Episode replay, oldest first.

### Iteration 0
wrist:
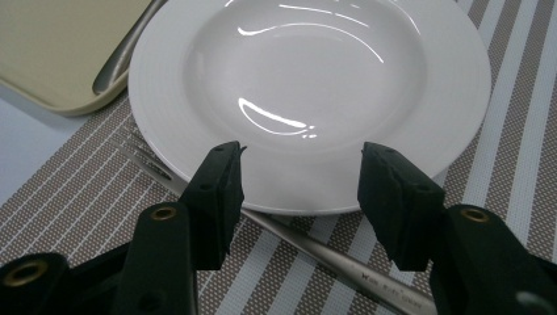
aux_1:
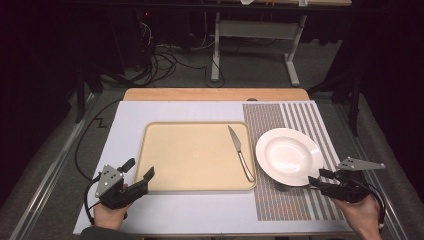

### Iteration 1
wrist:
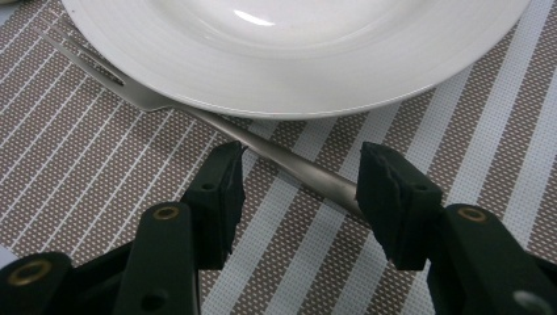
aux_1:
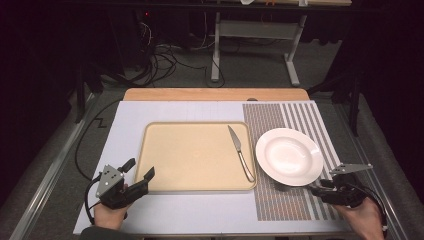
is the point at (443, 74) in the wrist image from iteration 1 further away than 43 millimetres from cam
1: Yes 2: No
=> 1: Yes
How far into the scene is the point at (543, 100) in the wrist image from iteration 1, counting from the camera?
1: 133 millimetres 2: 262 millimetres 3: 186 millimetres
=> 1: 133 millimetres
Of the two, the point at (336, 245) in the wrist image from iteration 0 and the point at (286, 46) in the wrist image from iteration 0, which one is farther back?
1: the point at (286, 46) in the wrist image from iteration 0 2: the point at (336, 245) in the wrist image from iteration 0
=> 1: the point at (286, 46) in the wrist image from iteration 0
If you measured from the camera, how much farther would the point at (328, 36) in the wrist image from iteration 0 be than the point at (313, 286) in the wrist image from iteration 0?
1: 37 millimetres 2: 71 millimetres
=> 2: 71 millimetres
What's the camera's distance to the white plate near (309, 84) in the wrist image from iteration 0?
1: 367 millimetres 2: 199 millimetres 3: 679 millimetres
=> 2: 199 millimetres
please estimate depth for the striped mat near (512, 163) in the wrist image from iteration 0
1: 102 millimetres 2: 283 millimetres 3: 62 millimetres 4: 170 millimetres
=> 4: 170 millimetres
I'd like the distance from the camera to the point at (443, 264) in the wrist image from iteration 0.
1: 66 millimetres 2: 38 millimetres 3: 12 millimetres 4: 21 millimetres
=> 1: 66 millimetres
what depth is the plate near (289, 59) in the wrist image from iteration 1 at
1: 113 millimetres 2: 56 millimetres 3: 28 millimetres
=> 1: 113 millimetres
